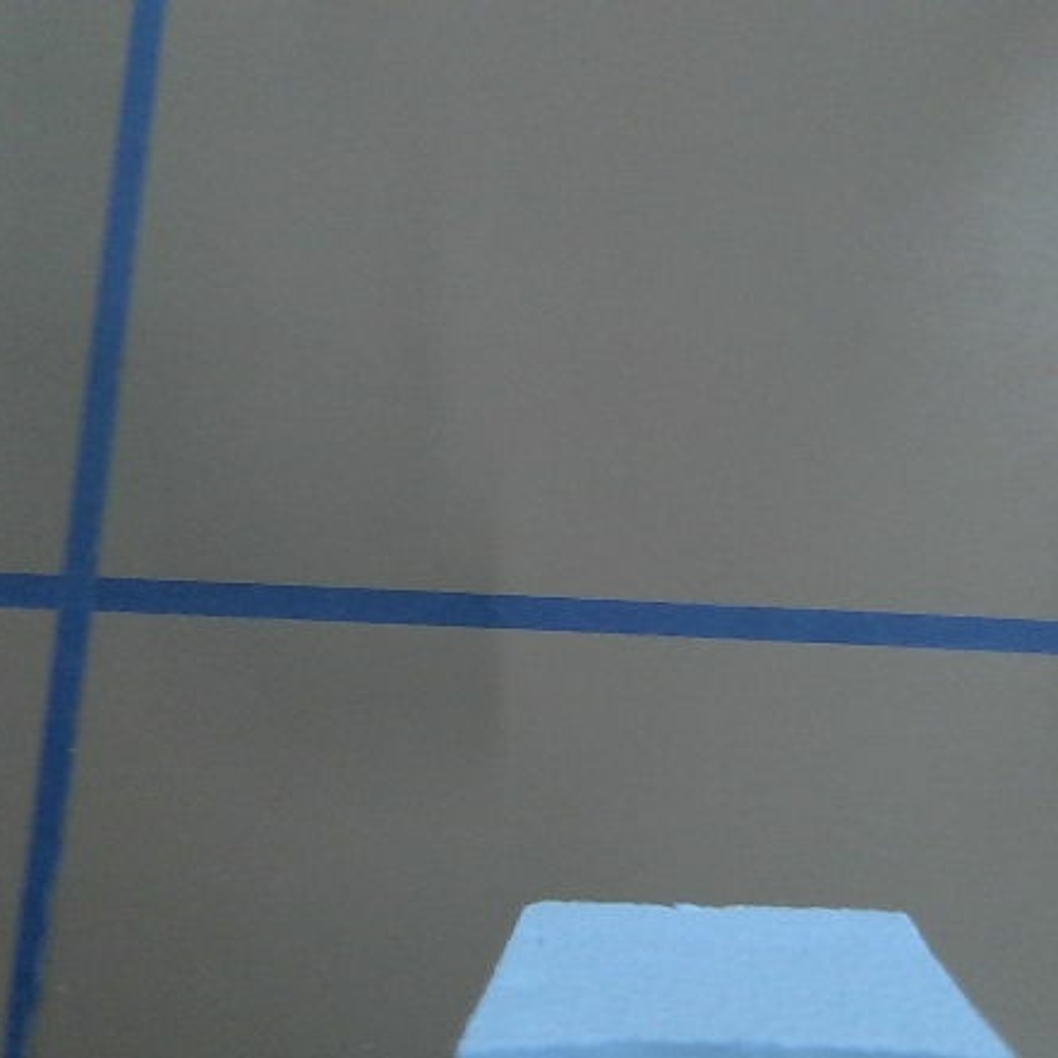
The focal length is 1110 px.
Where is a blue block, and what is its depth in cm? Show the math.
Pixel: (634, 1025)
Opposite edges: (469, 1026), (989, 1026)
Apparent size = 989 - 469 = 520 px
Physical size ≈ 5.5 cm
Depth = focal length * physical size / apparent size = 1110 * 5.5 / 520 = 11.7 cm
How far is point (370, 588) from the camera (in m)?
0.33
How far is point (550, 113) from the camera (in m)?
0.34
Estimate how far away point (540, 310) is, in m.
0.34
